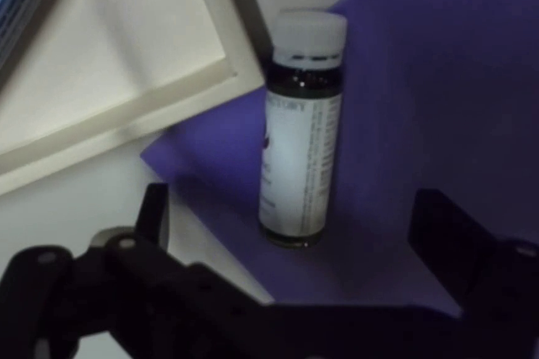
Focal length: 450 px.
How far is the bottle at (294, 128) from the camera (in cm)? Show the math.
Real size ~ 2.3 cm
Edges: (265, 126), (337, 131)
Size in the image = sqrt((337 - 265)**2 + (131 - 126)**2) = 72 px
Distance from the camera = focal length * real size / size in the image = 450 * 2.3 / 72 = 14.4 cm
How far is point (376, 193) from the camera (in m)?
0.176
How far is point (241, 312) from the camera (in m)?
0.085
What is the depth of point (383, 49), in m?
0.152
